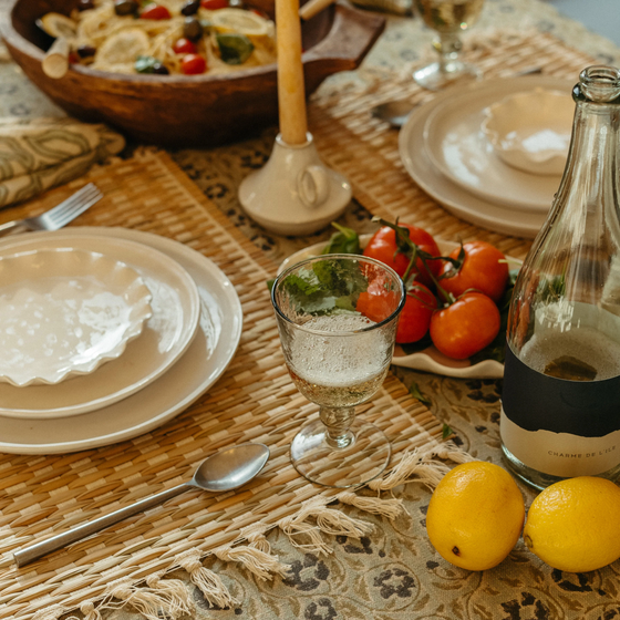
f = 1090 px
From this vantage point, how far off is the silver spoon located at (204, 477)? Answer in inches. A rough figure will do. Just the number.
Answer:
28
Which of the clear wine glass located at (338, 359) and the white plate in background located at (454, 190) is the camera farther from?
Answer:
white plate in background
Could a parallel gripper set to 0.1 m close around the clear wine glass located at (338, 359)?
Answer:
Yes
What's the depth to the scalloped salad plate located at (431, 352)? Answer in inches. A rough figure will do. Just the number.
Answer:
31
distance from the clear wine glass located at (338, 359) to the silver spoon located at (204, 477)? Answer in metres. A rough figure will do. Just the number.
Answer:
0.13
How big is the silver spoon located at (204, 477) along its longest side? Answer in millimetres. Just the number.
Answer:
182
